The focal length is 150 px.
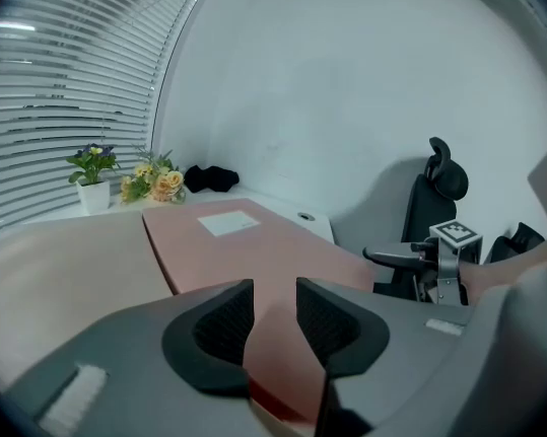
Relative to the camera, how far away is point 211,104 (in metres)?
0.535

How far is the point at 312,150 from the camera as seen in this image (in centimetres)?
55.7

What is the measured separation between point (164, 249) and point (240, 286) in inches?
4.42

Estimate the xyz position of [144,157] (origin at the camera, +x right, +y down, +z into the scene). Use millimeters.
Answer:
(-427, -190, 397)

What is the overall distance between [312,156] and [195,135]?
1.593 feet

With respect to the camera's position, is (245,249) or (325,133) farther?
(325,133)

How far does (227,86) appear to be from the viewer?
527 mm

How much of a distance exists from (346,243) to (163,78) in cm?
92.9

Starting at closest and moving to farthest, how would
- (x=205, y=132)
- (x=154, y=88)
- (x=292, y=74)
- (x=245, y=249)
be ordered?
(x=245, y=249) < (x=154, y=88) < (x=292, y=74) < (x=205, y=132)

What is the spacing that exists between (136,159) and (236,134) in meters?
0.406

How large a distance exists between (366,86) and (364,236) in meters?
0.627

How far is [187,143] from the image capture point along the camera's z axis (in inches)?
20.27

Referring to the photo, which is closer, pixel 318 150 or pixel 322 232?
pixel 322 232

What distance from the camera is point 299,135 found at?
0.547 metres

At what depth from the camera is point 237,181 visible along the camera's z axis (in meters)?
0.674

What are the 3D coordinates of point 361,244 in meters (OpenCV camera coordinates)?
(0.396, 0.125, 0.636)

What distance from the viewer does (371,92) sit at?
0.412m

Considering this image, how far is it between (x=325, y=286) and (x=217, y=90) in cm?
79.1

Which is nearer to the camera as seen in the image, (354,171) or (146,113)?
(146,113)

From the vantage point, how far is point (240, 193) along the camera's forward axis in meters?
0.612

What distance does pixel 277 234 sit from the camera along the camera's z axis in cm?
23.7

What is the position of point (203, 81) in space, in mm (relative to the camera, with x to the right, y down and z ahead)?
(-278, -521, 430)

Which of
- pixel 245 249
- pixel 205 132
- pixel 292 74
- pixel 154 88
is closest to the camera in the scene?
pixel 245 249
